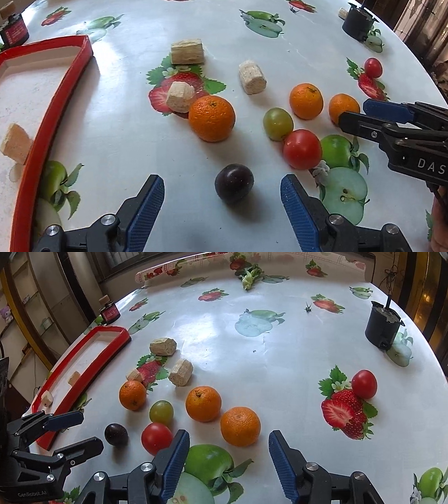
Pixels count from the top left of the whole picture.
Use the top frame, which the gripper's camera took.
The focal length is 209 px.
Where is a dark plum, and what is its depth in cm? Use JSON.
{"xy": [234, 183], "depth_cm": 12.9}
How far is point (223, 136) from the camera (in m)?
0.159
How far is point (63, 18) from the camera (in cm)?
27.9
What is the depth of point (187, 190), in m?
0.145
